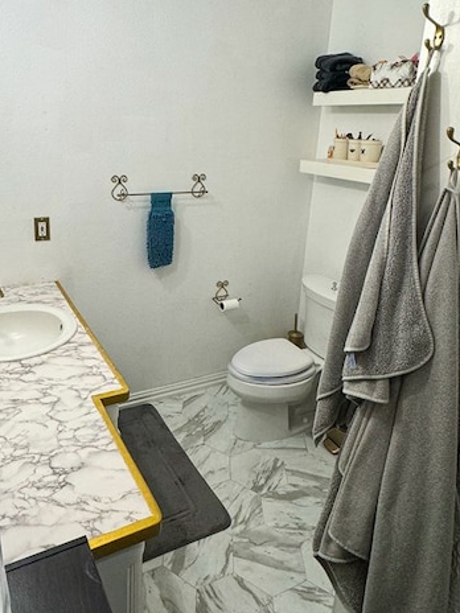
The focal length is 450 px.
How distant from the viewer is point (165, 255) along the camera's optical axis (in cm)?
232

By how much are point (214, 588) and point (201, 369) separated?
1.23 metres

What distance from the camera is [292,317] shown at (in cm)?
306

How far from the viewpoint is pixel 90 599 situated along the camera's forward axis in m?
0.81

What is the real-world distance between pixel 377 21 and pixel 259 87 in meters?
0.64

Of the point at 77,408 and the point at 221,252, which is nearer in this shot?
the point at 77,408

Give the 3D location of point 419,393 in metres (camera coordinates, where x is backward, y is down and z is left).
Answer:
(-1.08, 0.17, -0.41)

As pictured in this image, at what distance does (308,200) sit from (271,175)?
0.33m

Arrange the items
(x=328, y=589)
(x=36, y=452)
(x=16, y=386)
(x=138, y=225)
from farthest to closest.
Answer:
(x=138, y=225)
(x=328, y=589)
(x=16, y=386)
(x=36, y=452)

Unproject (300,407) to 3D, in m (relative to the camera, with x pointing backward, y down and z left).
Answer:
(-2.63, 0.52, -0.36)

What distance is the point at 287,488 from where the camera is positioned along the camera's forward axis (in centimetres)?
224

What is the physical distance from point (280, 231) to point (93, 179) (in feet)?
3.96

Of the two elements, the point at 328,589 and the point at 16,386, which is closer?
the point at 16,386

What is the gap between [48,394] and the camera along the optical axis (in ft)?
4.34

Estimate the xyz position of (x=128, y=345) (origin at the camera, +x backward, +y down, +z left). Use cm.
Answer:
(-249, 20, 57)

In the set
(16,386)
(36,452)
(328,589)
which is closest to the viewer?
(36,452)

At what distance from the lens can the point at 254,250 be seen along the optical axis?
270 cm

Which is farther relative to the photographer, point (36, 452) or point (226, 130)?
point (226, 130)

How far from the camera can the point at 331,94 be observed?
2.21m

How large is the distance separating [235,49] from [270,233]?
3.46 ft

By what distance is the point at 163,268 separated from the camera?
7.98ft

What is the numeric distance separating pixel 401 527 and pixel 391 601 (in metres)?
0.21

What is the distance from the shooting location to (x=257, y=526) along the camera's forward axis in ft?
6.64
